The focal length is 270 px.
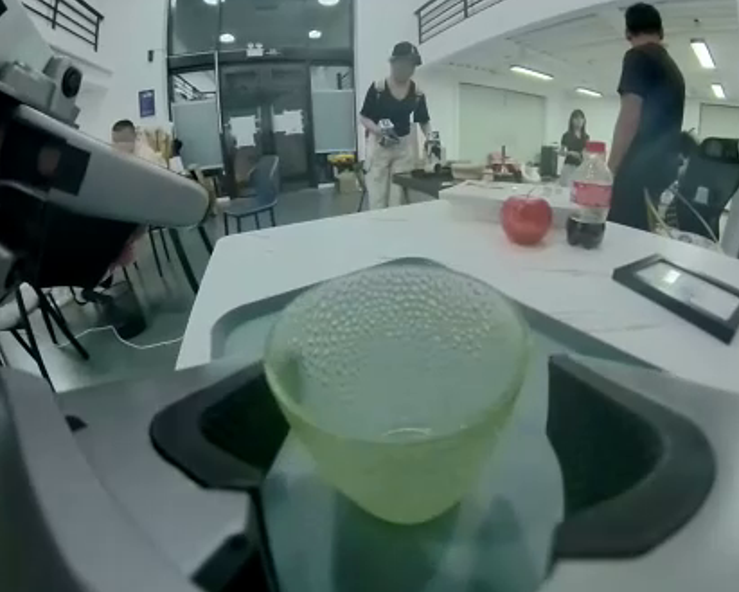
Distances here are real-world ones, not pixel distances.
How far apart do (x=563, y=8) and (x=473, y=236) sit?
3.408m

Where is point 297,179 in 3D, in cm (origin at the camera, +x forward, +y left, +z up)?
(521.1, 153.6, 232.7)

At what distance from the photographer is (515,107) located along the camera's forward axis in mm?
4911

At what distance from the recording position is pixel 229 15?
316.3 centimetres

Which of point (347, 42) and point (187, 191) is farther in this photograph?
point (347, 42)

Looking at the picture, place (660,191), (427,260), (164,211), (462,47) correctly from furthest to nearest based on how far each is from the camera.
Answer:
(462,47) → (660,191) → (427,260) → (164,211)

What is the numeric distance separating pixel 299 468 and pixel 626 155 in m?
1.434

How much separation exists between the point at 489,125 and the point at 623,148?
18.899 ft

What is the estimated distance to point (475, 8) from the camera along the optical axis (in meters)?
2.442

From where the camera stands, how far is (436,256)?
0.366 m

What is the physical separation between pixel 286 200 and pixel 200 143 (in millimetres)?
2105

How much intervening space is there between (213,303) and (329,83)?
5891 mm

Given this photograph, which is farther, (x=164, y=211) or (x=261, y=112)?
(x=261, y=112)

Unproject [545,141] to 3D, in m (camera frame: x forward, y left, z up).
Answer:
(5.304, -4.510, 3.821)

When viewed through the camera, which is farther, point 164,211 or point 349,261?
point 349,261

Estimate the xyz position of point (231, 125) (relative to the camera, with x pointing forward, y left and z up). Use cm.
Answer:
(429.5, 275.0, 305.1)

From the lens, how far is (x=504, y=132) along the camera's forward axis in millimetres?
5233

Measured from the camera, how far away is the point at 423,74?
171.72 inches

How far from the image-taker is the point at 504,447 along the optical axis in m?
0.134

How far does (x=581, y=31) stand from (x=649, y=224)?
3.224m

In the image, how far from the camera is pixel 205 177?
4.654 m

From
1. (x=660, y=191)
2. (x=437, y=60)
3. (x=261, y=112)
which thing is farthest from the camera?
(x=261, y=112)

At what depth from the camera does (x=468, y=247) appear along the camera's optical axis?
379 millimetres
